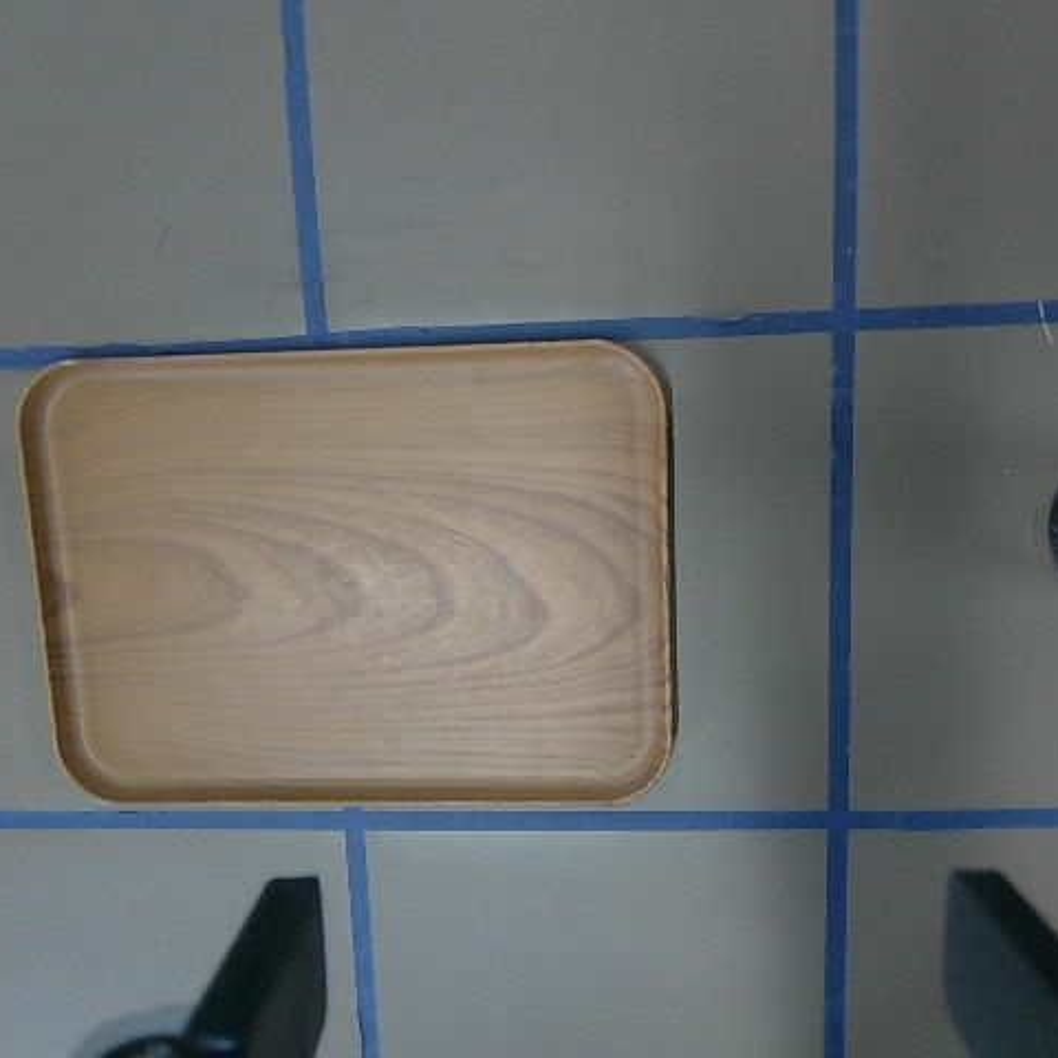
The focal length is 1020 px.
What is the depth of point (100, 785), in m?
0.522
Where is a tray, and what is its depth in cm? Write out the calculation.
Location: (344, 578)
Edges: (41, 590), (669, 569)
Size in pixels = √((669 - 41)² + (590 - 569)²) = 628 px
Physical size ≈ 30.9 cm
Depth = focal length · physical size / size in pixels = 1020 · 30.9 / 628 = 50.2 cm
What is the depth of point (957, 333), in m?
0.455
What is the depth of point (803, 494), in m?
0.472
